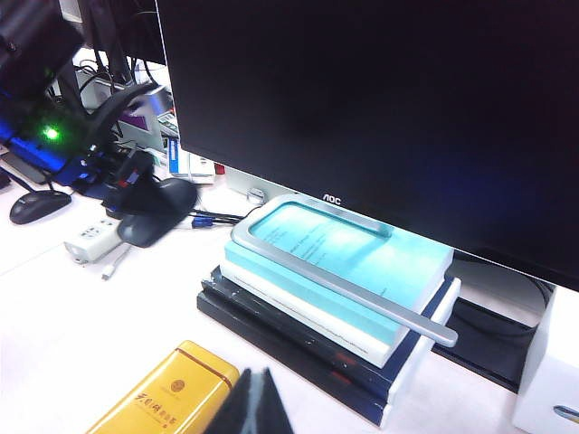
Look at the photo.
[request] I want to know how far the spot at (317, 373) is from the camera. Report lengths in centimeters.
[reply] 48.7 cm
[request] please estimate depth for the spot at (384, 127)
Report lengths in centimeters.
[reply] 39.9 cm
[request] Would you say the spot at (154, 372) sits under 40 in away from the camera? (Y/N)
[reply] Y
